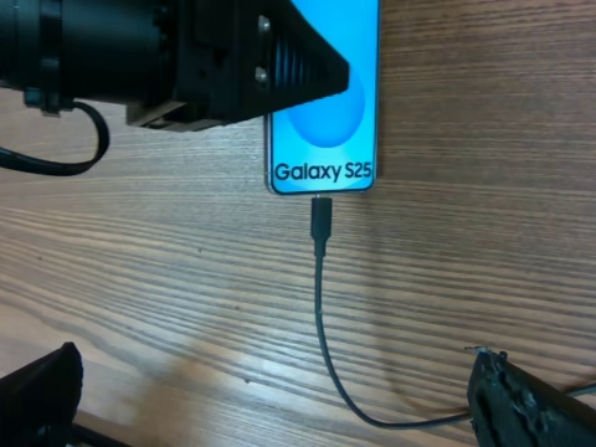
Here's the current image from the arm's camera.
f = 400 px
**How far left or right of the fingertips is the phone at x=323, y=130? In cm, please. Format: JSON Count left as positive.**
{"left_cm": -2.6}

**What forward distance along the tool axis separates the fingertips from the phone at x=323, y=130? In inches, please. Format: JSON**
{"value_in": 6.4}

